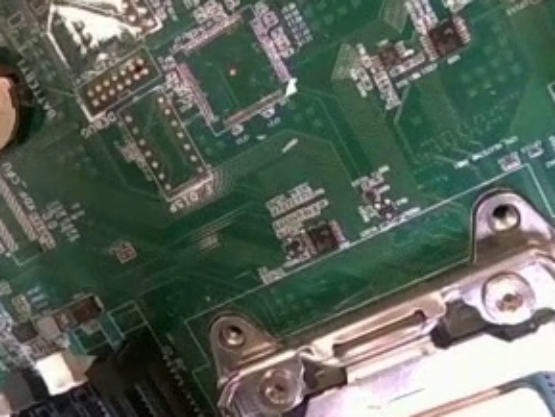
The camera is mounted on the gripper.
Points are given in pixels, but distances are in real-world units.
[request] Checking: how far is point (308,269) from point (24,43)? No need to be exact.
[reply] Roughly 7 cm.
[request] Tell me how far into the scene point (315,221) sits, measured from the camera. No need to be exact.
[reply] Roughly 15 cm.
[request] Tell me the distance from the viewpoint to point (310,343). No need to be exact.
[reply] Roughly 15 cm.
